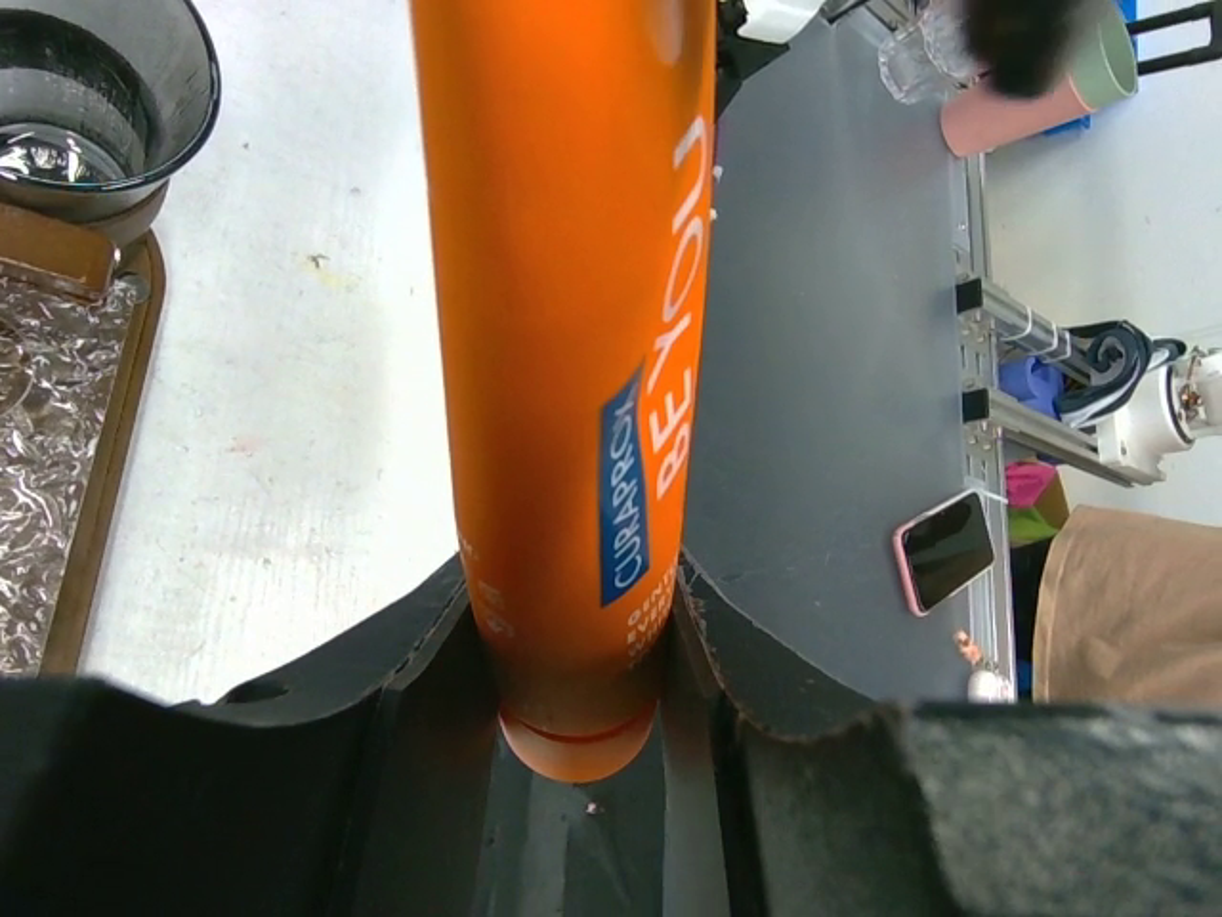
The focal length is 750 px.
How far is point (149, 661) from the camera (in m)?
0.304
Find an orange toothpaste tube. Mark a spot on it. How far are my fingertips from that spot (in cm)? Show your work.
Where the fingertips would meet: at (581, 553), depth ~ 14.9 cm
Orange toothpaste tube: at (566, 113), depth ~ 6.0 cm
Forward = object depth - fingertip depth = 6.0 - 14.9 = -8.9 cm
Right of the fingertips ~ 0.2 cm
Down from the fingertips ~ -4.5 cm
Straight-line distance = sqrt(forward**2 + right**2 + down**2) = sqrt((-8.9)**2 + 0.2**2 + (-4.5)**2) = 10.0 cm
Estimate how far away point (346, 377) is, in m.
0.372
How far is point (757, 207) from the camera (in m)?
0.595
